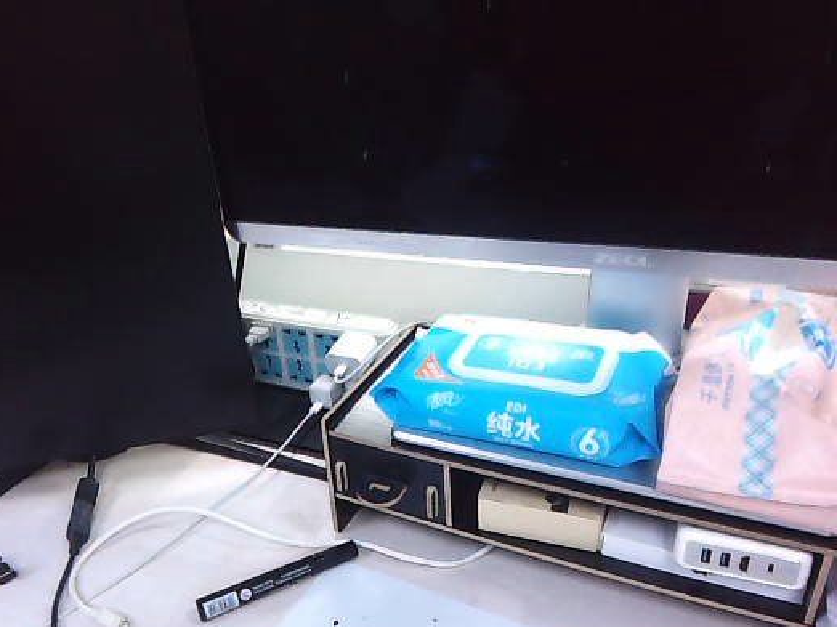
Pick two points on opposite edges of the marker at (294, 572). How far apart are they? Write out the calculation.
True size ≈ 13.9 cm
Edge pixels: (197, 611), (357, 548)
Size in the image = sqrt((357 - 197)^2 + (611 - 548)^2) = 172 px
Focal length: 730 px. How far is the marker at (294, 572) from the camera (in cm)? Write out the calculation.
Depth = focal length * true size / size in the image = 730 * 13.9 / 172 = 59.0 cm
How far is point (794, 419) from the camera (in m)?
0.436
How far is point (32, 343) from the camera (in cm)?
64.2
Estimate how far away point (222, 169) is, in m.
0.597
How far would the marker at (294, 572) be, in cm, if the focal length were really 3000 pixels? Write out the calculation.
Depth = focal length * true size / size in the image = 3000 * 13.9 / 172 = 242.4 cm
